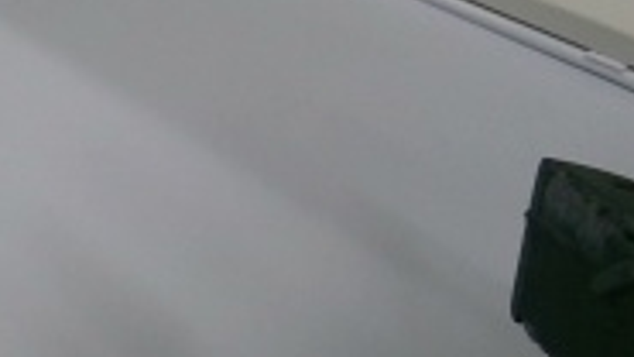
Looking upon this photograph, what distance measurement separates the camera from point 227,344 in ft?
0.528

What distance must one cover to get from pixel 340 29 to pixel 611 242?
0.147 metres

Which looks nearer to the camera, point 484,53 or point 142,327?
point 142,327

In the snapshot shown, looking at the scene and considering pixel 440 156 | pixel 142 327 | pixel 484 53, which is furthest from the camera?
pixel 484 53

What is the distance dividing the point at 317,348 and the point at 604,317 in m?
0.083

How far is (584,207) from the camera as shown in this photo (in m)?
0.090

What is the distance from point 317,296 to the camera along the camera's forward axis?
0.554 feet

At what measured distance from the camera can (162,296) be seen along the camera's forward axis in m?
0.167

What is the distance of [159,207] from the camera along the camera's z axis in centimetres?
18.1

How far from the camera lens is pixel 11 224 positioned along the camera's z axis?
176 millimetres

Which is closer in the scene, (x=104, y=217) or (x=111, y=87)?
(x=104, y=217)

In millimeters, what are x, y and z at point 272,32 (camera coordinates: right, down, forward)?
(-14, -43, 220)

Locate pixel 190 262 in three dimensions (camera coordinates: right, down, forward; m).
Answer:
(-0.030, 0.020, 0.172)

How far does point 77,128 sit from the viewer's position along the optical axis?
19.5 centimetres

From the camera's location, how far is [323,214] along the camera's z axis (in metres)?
0.182

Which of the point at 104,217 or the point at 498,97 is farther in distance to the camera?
the point at 498,97

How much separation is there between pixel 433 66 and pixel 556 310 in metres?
0.127

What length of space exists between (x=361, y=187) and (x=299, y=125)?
2.5cm

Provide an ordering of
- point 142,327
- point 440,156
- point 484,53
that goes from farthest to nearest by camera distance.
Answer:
point 484,53
point 440,156
point 142,327

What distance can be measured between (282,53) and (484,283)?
0.280 feet

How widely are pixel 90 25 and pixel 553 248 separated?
0.168 metres

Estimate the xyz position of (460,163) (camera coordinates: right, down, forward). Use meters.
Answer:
(0.034, -0.004, 0.193)

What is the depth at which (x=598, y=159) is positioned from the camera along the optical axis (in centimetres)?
19.6
